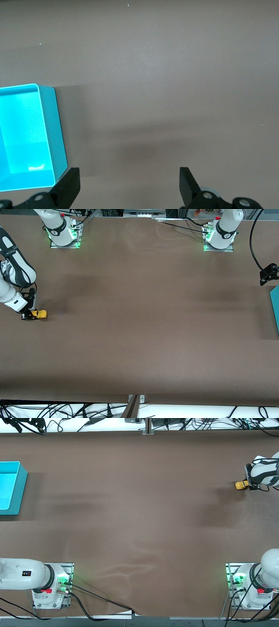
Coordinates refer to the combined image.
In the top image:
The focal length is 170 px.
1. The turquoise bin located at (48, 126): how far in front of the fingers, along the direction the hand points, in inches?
Looks like 13.9 in.
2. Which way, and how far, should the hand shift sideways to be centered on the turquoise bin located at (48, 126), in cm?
Maybe 27.4 cm left.
